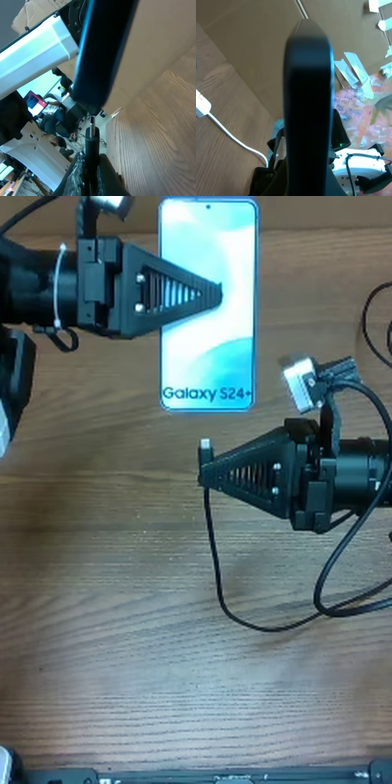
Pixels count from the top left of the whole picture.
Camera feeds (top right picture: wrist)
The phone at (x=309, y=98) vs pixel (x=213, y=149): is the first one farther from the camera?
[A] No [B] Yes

A

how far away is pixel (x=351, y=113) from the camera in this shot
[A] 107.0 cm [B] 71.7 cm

A

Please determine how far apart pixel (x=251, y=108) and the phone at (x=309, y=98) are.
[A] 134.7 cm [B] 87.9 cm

B

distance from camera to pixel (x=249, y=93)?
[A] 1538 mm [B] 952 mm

B

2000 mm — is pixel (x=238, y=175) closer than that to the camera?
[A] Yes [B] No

A

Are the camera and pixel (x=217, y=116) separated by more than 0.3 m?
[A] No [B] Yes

B

